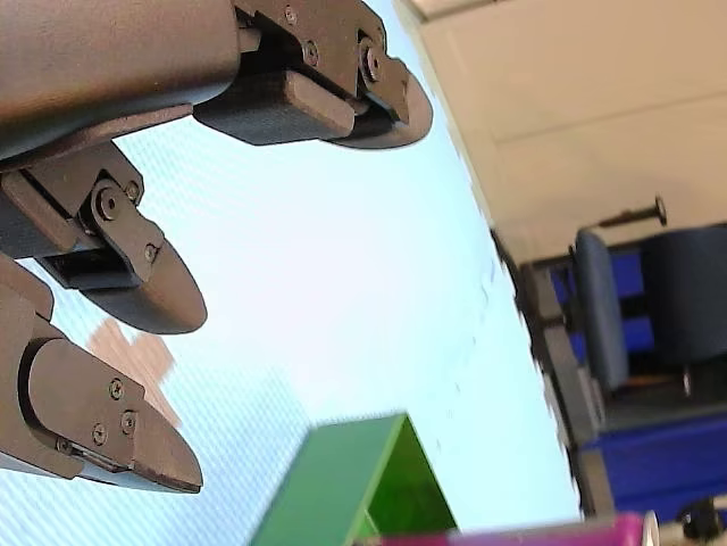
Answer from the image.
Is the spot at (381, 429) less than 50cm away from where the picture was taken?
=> yes
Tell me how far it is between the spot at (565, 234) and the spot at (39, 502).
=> My estimate is 2352mm.
